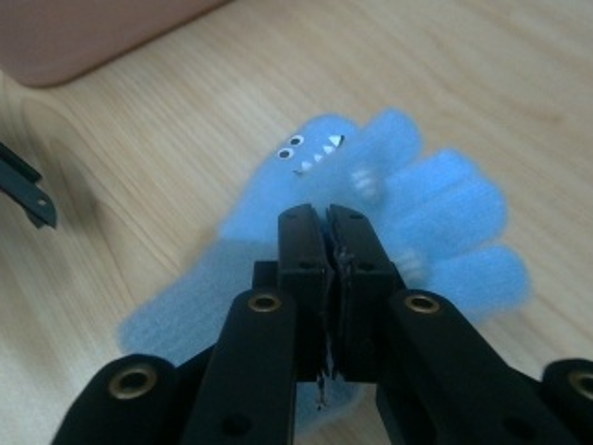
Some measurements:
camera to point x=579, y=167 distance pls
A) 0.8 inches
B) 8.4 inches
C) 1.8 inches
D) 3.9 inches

B

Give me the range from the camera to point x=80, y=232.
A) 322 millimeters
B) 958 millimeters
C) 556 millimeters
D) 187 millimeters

D

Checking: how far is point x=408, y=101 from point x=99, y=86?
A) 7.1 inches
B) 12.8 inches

A

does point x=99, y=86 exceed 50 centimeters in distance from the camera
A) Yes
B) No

B

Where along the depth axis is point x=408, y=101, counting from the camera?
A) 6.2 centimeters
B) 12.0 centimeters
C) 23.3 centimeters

C

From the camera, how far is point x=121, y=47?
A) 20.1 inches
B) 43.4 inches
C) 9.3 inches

C

